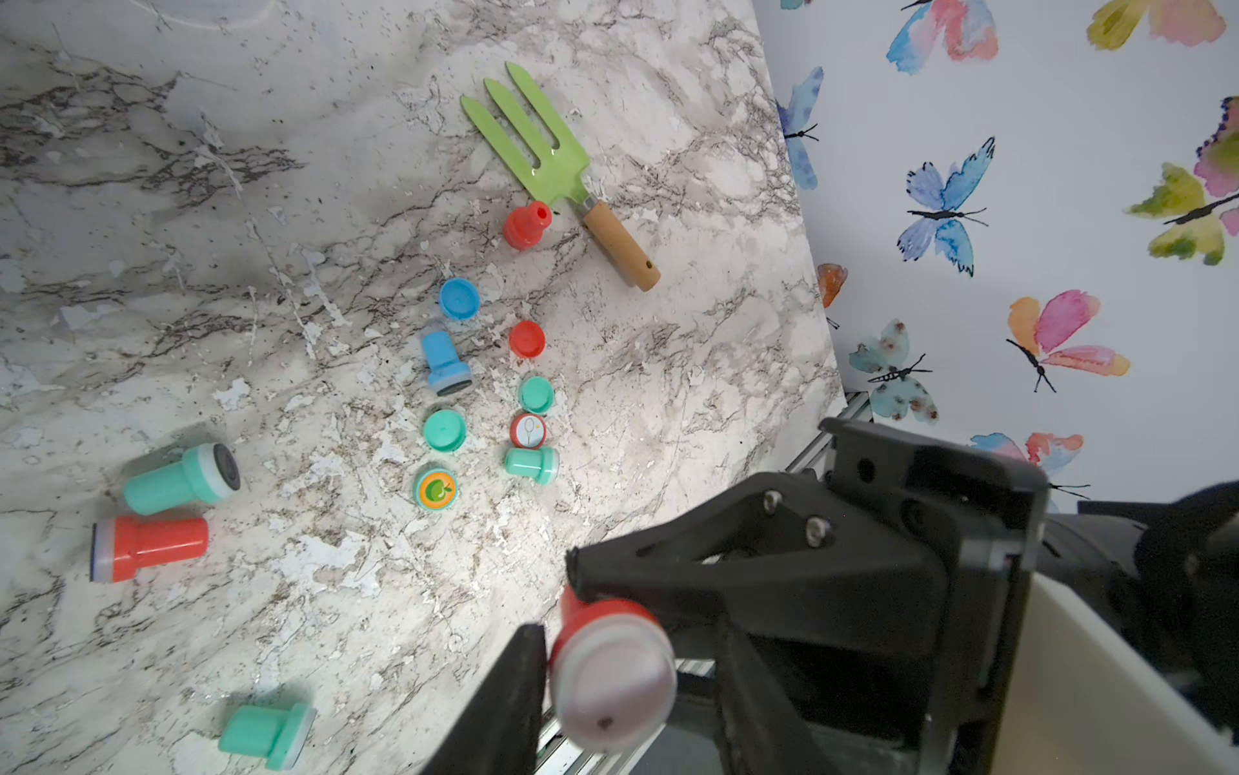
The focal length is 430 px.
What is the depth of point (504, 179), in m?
0.328
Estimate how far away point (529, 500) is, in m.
0.329
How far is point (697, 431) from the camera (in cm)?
45.1
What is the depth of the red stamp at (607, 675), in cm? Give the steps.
Physical size ≈ 2.5 cm
Opposite edges: (549, 663), (677, 690)
Size in the image = √((677 - 549)² + (690 - 663)²) = 131 px
Distance = focal length · physical size / size in the image = 430 · 2.5 / 131 = 8.2 cm
